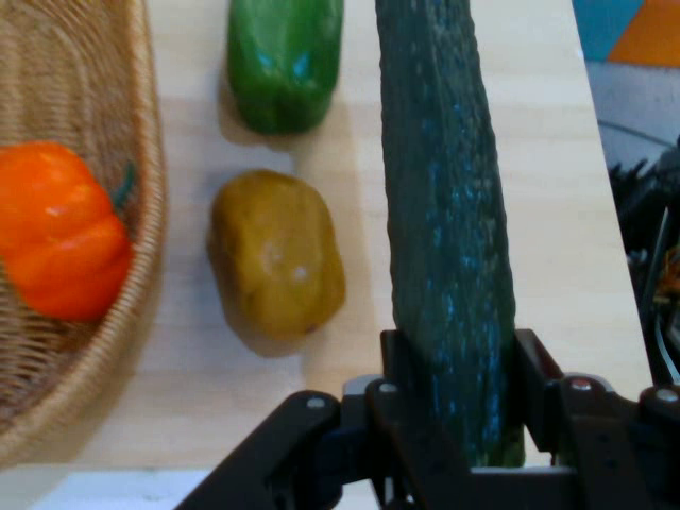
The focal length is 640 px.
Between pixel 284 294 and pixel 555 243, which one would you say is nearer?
pixel 284 294

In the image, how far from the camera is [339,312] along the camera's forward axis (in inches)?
13.63

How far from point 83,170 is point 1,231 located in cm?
4.2

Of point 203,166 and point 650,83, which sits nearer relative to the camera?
point 203,166

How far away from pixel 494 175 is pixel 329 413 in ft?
0.261

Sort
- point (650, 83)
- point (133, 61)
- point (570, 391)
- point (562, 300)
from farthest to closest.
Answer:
point (650, 83) > point (562, 300) > point (133, 61) > point (570, 391)

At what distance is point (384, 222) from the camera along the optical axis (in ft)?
1.215

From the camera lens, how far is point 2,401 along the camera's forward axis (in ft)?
1.029

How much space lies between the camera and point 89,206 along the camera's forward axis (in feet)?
0.898

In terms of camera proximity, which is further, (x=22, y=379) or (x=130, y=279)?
(x=22, y=379)

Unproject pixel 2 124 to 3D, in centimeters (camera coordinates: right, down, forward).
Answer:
(-19.3, -7.4, 37.1)

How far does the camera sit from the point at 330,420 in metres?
0.128

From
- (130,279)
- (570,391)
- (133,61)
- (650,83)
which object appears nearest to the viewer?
(570,391)

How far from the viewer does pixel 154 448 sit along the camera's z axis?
313 mm

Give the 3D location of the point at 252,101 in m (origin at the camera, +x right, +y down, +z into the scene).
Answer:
(-0.049, -0.085, 0.358)

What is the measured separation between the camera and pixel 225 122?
0.389m

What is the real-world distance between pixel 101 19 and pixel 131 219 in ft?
0.489

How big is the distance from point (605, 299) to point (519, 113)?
0.128m

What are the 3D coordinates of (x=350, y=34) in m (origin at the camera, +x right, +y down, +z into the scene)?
(0.006, -0.145, 0.424)

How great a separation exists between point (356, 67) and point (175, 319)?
7.76 inches

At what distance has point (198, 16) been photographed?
421mm

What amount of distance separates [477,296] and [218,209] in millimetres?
187

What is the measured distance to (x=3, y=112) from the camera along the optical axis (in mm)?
375
